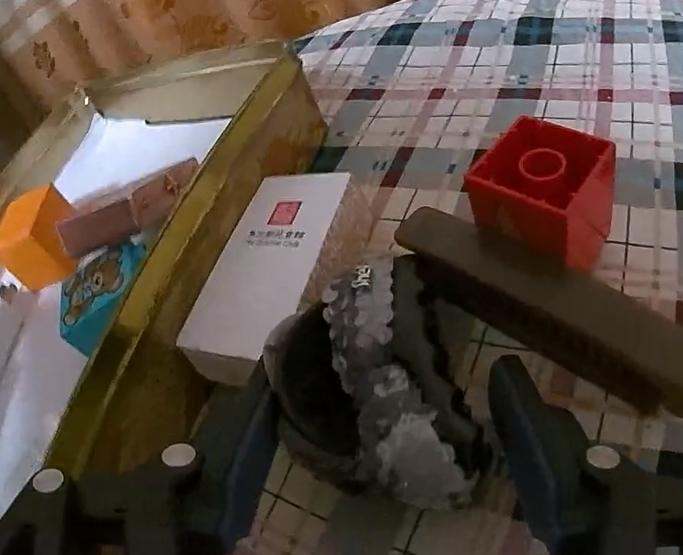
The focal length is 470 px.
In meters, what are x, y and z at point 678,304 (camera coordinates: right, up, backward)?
(0.100, -0.010, -0.112)

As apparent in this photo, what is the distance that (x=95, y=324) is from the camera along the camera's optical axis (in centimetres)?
15.3

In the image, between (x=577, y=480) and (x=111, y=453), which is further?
(x=111, y=453)

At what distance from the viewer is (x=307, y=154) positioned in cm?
21.2

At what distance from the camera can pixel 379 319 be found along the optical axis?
0.12 metres

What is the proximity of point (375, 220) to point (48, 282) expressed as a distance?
183 millimetres

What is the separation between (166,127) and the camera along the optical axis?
0.899ft

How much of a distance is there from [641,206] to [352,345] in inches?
4.37

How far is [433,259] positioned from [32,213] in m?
0.20

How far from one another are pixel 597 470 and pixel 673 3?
0.867 ft

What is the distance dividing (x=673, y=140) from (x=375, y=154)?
13.1cm

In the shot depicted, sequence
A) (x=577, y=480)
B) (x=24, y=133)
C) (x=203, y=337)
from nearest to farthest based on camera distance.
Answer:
(x=577, y=480)
(x=203, y=337)
(x=24, y=133)

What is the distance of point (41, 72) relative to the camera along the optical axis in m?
0.70

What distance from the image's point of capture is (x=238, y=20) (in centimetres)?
40.6

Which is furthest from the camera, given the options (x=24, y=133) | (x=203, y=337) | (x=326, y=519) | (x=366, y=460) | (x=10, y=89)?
(x=24, y=133)

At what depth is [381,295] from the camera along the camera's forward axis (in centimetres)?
12.4

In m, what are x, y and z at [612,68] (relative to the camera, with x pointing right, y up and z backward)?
(0.126, 0.097, -0.174)

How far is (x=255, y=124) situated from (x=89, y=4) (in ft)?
1.94

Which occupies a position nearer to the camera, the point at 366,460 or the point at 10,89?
the point at 366,460

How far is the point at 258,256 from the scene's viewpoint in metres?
0.15

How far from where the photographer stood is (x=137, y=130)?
283 mm

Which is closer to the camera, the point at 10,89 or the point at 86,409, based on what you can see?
the point at 86,409

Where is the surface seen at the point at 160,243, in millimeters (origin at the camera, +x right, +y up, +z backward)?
(-57, 10, -137)
